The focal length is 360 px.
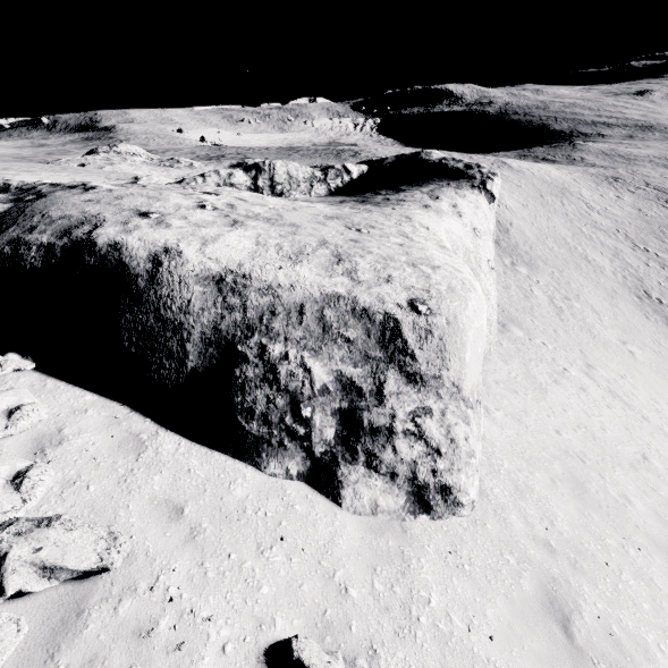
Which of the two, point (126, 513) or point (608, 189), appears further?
point (608, 189)

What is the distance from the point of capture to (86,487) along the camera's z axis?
462 cm

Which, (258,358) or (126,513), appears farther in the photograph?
(258,358)

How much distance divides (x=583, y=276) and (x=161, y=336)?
122 ft

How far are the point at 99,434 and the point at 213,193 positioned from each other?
8.42m

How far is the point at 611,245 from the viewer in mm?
39925

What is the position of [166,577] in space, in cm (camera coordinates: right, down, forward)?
(-190, 276, 400)

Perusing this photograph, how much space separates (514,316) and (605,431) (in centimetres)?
1124

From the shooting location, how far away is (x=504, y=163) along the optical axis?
5473 cm

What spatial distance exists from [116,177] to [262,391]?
75.0ft

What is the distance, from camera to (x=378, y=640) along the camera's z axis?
412cm

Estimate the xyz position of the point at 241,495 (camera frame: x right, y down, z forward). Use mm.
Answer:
(-1370, 2366, 5239)

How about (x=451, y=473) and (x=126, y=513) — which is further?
(x=451, y=473)

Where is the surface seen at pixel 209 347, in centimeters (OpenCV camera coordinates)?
(-217, 24, 622)

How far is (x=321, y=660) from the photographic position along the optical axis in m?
3.61

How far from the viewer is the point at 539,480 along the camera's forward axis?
8.16 meters

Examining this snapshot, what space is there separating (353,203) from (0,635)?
16384 millimetres

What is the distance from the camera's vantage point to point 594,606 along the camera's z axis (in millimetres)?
5569

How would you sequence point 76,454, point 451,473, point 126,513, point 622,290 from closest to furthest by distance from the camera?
point 126,513, point 76,454, point 451,473, point 622,290

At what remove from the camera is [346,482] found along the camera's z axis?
5.77m

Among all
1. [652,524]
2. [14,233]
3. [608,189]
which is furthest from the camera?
[608,189]

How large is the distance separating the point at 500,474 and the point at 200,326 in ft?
22.6

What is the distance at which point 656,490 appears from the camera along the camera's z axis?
9828 millimetres
